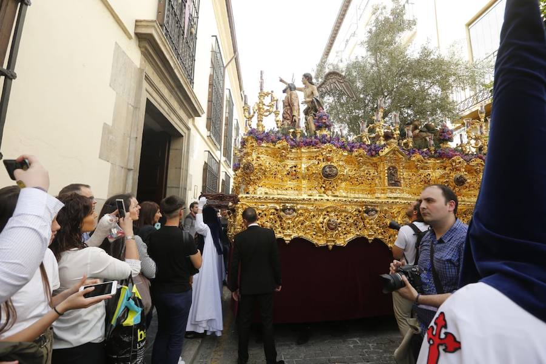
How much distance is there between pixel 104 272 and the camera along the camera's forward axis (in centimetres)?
173

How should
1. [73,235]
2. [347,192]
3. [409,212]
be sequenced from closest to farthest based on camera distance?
[73,235] → [409,212] → [347,192]

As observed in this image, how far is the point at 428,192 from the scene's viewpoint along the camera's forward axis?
7.28ft

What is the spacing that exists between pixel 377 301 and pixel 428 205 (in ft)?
10.0

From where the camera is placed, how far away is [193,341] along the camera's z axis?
12.9ft

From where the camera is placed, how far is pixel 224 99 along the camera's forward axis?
47.1 feet

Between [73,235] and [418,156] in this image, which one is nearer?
[73,235]

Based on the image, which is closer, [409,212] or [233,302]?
[409,212]

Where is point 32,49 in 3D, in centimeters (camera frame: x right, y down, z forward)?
(-254, -140, 273)

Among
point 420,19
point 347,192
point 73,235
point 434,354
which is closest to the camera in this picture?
point 434,354

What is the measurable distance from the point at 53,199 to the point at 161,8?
623 centimetres

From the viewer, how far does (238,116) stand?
21531mm

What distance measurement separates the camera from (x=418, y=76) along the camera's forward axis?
8641 mm

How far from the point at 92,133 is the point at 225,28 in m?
12.0

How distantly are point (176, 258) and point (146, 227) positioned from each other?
77cm

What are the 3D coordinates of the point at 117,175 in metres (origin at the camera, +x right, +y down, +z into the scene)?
(-2.71, -0.12, 4.52)

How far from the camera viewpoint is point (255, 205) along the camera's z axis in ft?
13.9

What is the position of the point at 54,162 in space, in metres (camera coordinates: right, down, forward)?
(-2.61, -0.23, 3.10)

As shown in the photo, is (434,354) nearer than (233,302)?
Yes

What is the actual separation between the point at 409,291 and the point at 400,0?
46.3 feet

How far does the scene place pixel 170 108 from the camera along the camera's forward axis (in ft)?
21.5

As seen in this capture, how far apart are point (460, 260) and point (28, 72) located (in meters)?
4.36

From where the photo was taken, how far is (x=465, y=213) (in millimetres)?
5281
